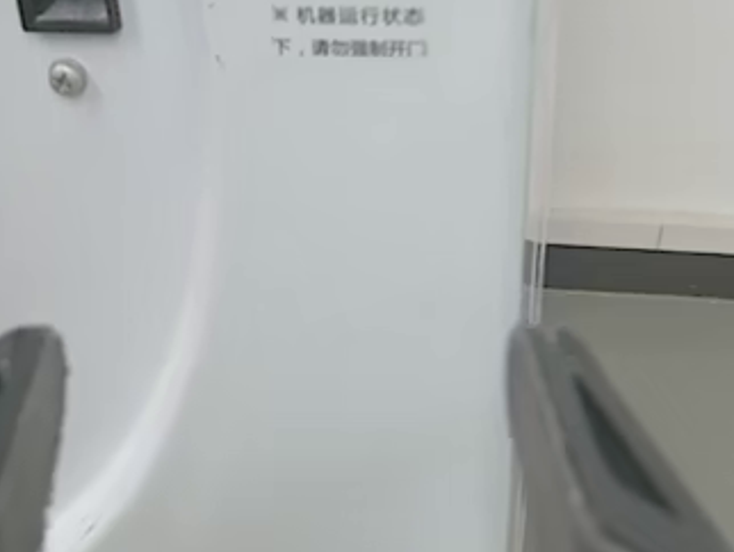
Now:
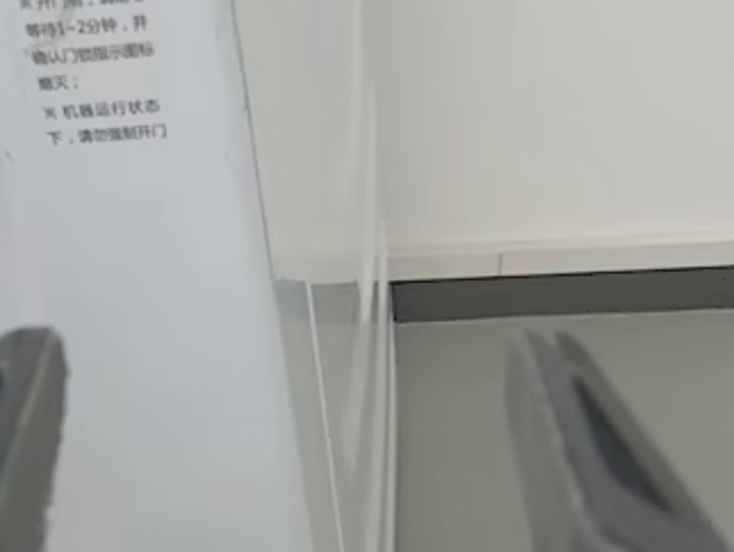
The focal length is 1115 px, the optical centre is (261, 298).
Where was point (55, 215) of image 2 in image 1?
[266, 143]
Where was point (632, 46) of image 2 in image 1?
out of view
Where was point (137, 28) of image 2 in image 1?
out of view
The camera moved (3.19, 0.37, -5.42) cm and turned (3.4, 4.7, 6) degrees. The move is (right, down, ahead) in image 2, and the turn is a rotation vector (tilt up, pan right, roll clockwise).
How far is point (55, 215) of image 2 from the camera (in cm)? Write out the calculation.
Match in image 1: (266, 143)
Lens distortion: small
With the camera's turn undone = (266, 143) rotated by (-3.4, -4.7, -6) degrees = (162, 215)
Disparity in x = 162 − 55 = 107 px
Pixels from centre = 162 − 261 = -99 px
Depth = (focal length × move right − pixels from centre × move ahead) / disparity = (1115 × 3.19 − (-99) × (-5.42)) / 107 = (3556.85 − 536.58) / 107 = 3020.27 / 107 = 28.2 cm
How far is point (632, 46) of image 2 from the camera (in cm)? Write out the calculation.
Match in image 1: out of view, so can't triangulate
Depth ≈ 85.2 cm
